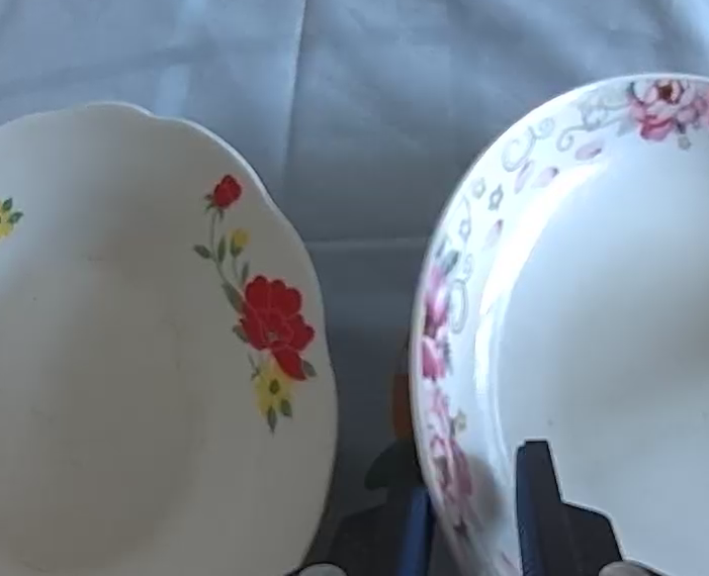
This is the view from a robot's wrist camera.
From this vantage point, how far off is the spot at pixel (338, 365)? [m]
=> Approximately 0.170 m.
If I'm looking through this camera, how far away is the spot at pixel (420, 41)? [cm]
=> About 20.8 cm from the camera.
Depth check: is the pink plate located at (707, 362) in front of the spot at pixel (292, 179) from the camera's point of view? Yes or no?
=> yes
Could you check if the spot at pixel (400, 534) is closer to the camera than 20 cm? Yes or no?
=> yes
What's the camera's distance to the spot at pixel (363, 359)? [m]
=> Around 0.170 m.
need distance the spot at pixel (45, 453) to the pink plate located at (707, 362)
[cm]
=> 19.4 cm
